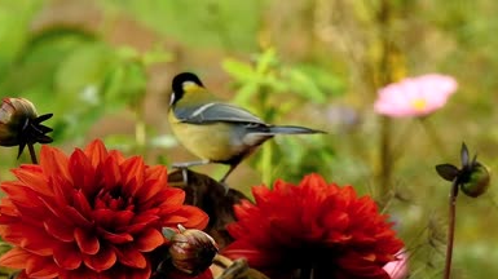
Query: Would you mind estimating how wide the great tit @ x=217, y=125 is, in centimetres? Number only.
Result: 5.2
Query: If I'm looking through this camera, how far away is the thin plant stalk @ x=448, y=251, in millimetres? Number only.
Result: 1391
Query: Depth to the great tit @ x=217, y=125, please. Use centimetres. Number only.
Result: 146.5
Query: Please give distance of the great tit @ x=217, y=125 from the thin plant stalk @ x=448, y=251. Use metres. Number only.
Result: 0.210
